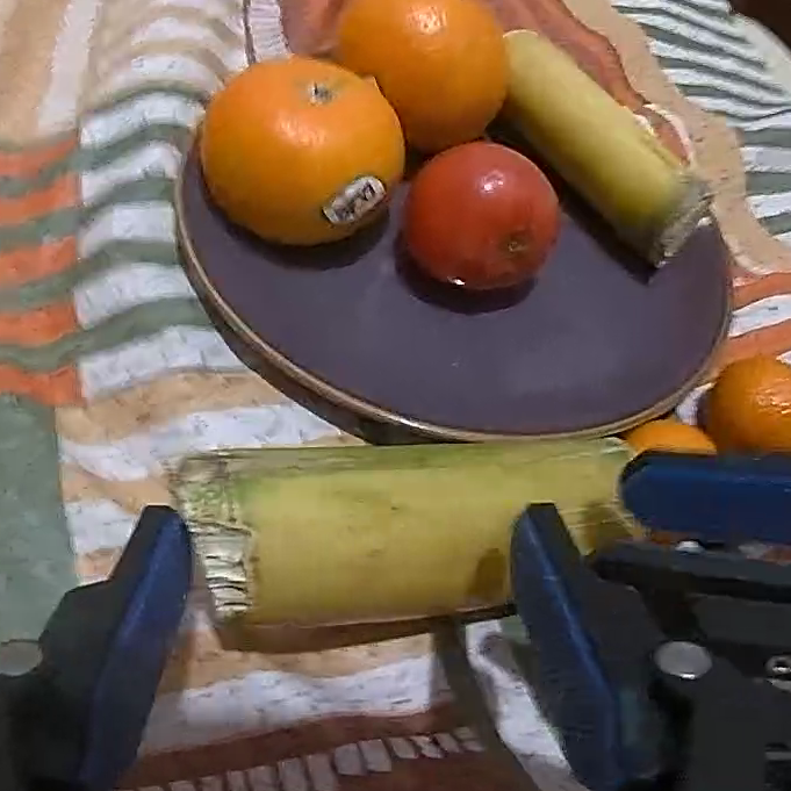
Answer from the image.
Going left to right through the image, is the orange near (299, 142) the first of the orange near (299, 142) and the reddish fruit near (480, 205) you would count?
Yes.

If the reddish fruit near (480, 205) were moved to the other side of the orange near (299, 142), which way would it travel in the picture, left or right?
Left.

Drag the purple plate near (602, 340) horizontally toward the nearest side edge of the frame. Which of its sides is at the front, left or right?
Right.

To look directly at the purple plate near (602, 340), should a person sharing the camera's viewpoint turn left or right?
Right.

